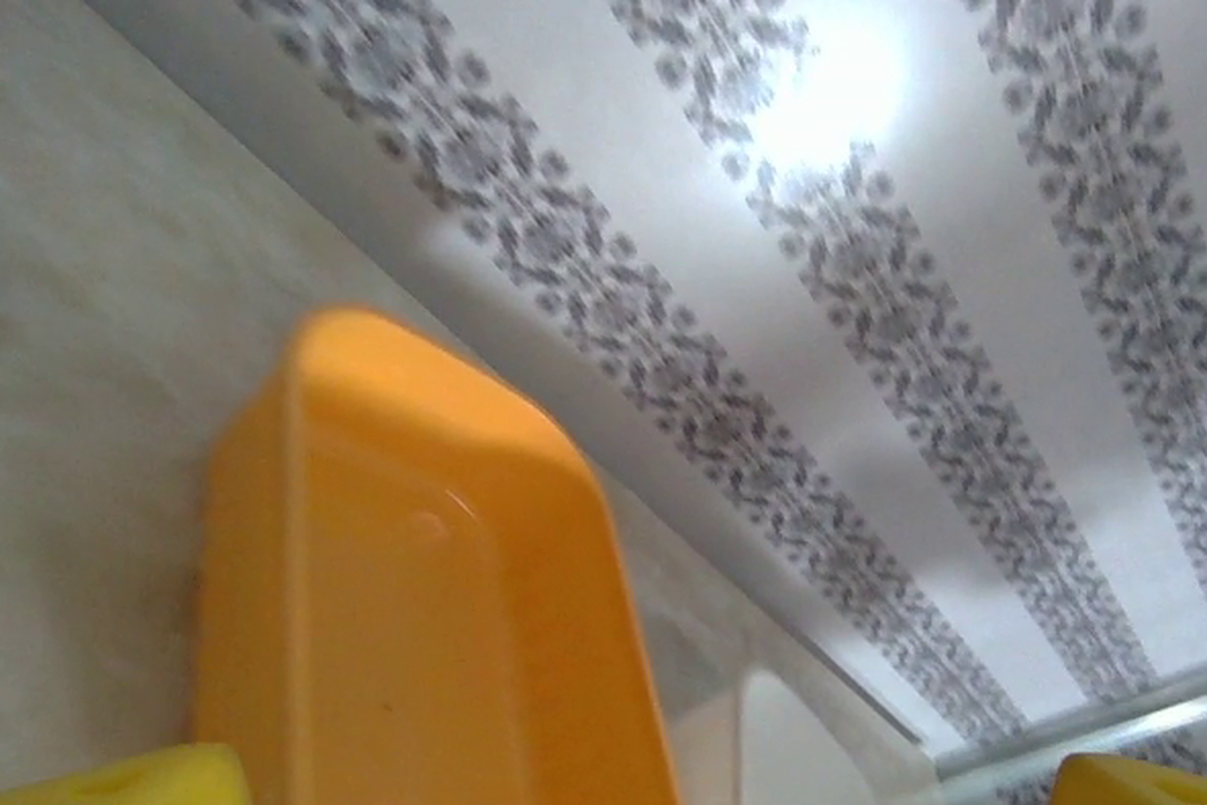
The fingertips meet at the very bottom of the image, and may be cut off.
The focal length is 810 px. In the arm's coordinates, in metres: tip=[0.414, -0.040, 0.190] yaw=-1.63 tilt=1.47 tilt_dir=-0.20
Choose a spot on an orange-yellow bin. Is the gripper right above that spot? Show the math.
Orange-yellow bin: at (423, 679)
Spot straight below the gripper: below the picture
Error right in the picture ≈ 0.075 m
Error up in the picture ≈ 0.151 m
Picture right, in the arm's axes = (cos(yaw), sin(yaw)) = (cos(-1.63), sin(-1.63)) = (-0.059, -0.998)
Picture up, in the arm's axes = (-sin(yaw), cos(yaw)) = (0.998, -0.059)
Move = error right × picture right + error up × picture up = 0.075 × (-0.059, -0.998) + 0.151 × (0.998, -0.059) = (0.146, -0.084) m
Goal = tip + move = (0.414, -0.040) + (0.146, -0.084) = (0.560, -0.124) m
Distance to move = √(0.146² + (-0.084)²) = 0.168 m
Lined up (within 0.02 m)? 0.168 ≥ 0.02, so no
